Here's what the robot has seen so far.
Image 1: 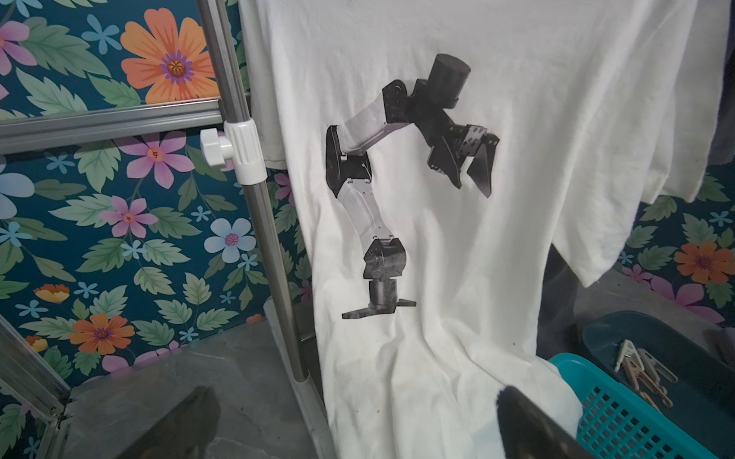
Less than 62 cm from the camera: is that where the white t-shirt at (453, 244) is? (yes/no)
Yes.
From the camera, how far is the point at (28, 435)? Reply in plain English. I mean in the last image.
Around 41.9 cm.
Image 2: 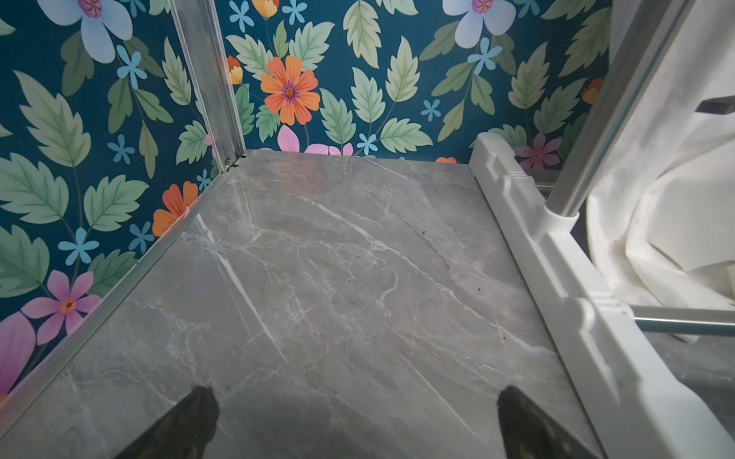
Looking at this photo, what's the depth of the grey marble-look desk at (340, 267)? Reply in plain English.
The grey marble-look desk at (340, 267) sits about 26.5 cm away.
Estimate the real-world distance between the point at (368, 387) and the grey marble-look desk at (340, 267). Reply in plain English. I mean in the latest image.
roughly 10.5 cm
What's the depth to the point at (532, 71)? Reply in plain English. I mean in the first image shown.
The point at (532, 71) sits about 31.1 cm away.
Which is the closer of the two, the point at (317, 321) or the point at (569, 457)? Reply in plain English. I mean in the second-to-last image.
That's the point at (569, 457).
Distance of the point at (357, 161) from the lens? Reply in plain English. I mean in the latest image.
43.4 cm.
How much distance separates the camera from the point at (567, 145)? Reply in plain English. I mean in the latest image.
Its depth is about 42.7 cm.
